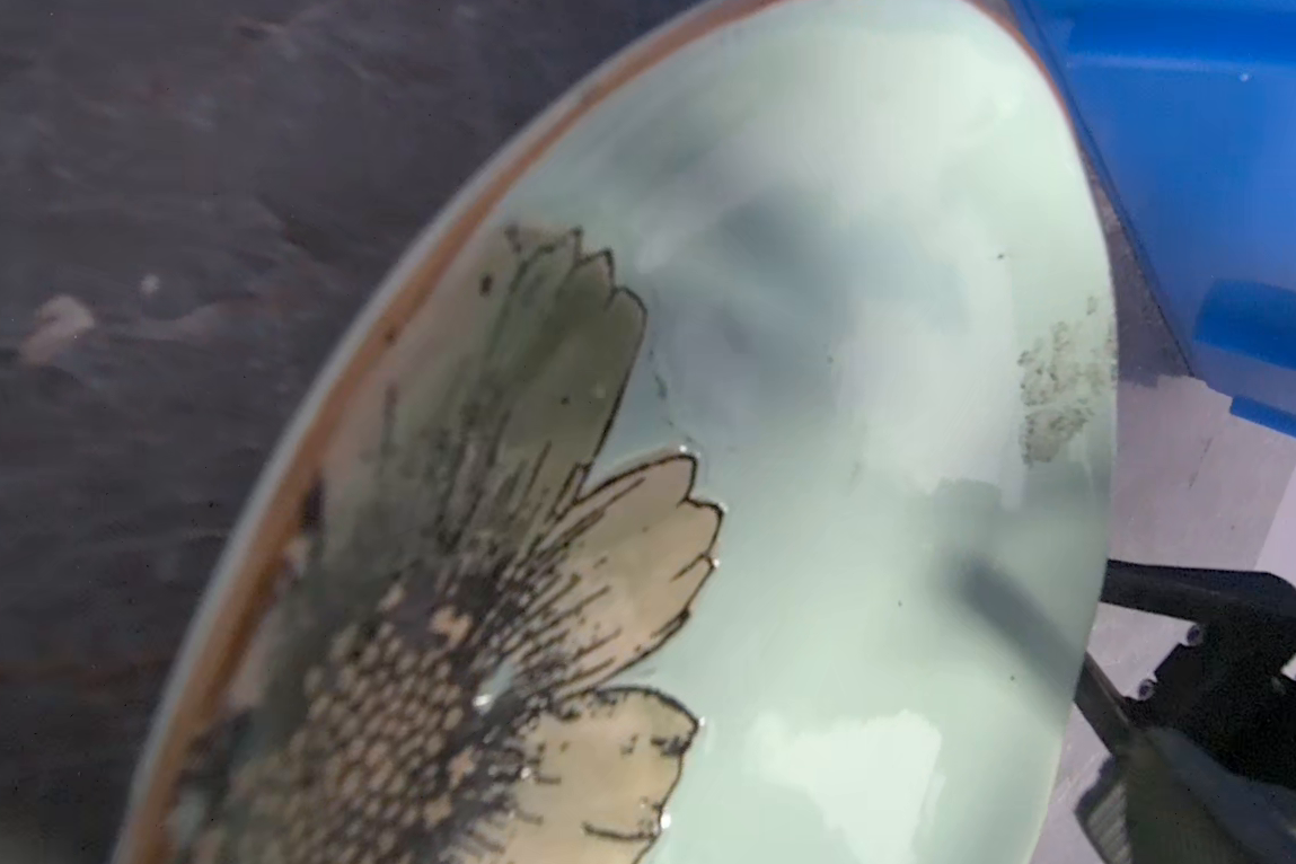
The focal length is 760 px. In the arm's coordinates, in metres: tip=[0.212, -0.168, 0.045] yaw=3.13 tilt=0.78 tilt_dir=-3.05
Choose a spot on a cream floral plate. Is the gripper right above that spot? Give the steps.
Cream floral plate: pixel (606, 735)
Where the gripper would land: (587, 656)
Gap right in the image ~ 0.002 m
Gap up in the image ~ -0.017 m
Image right, in the arm's axes = (cos(yaw), sin(yaw)) = (cos(3.13), sin(3.13)) = (-1.000, 0.012)
Image up, in the arm's axes = (-sin(yaw), cos(yaw)) = (-0.012, -1.000)
Move = gap right * image right + gap up * image up = 0.002 * (-1.000, 0.012) + (-0.017) * (-0.012, -1.000) = (-0.002, 0.017) m
New position = tip + move = (0.212, -0.168) + (-0.002, 0.017) = (0.210, -0.151) m
Distance to move = sqrt((-0.002)**2 + 0.017**2) = 0.017 m
Lined up (within 0.02 m)? 0.017 < 0.02, so yes
